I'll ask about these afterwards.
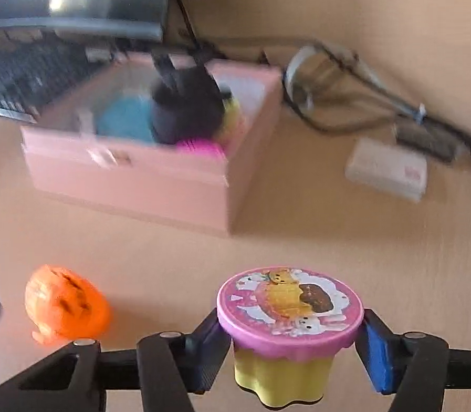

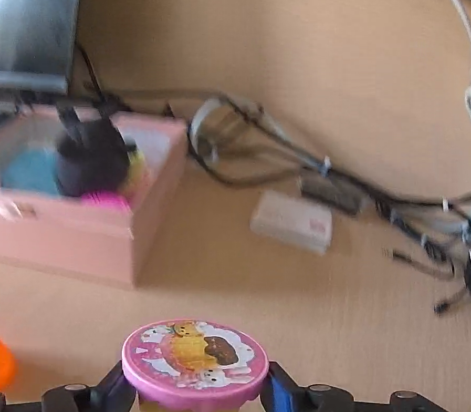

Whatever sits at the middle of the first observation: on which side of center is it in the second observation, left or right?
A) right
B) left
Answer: B)
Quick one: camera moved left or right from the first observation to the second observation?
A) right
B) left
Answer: A)
